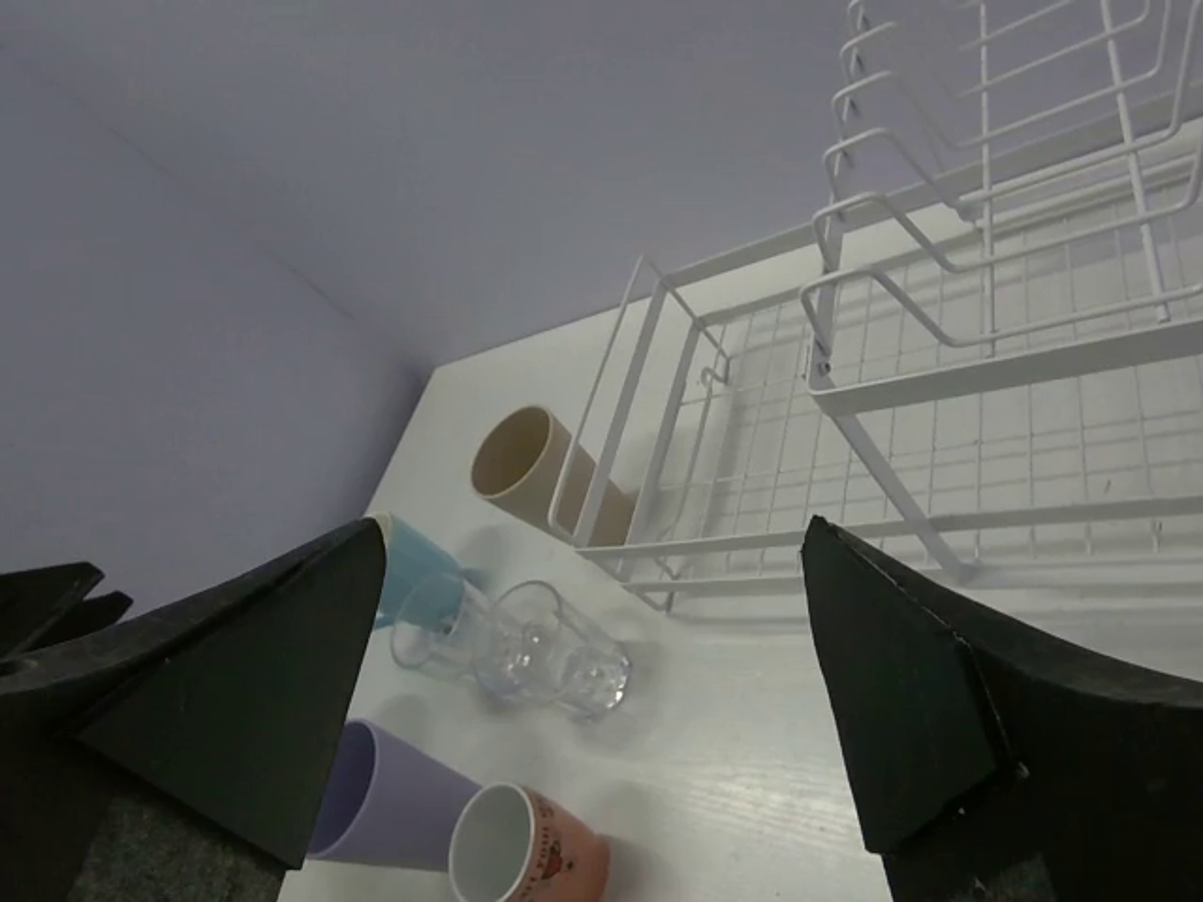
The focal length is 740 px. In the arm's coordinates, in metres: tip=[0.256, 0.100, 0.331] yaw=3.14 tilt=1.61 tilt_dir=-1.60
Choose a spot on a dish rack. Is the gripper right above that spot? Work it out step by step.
Dish rack: at (1059, 442)
Where the gripper would land: (1032, 866)
Gap right in the picture ≈ 0.094 m
Gap up in the picture ≈ 0.216 m
Picture right, in the arm's axes = (cos(yaw), sin(yaw)) = (cos(3.14), sin(3.14)) = (-1.000, 0.002)
Picture up, in the arm's axes = (-sin(yaw), cos(yaw)) = (-0.002, -1.000)
Move = gap right × picture right + gap up × picture up = 0.094 × (-1.000, 0.002) + 0.216 × (-0.002, -1.000) = (-0.094, -0.216) m
Goal = tip + move = (0.256, 0.100) + (-0.094, -0.216) = (0.162, -0.116) m
Length of the move = √((-0.094)² + (-0.216)²) = 0.236 m
Lined up (within 0.02 m)? 0.236 ≥ 0.02, so no
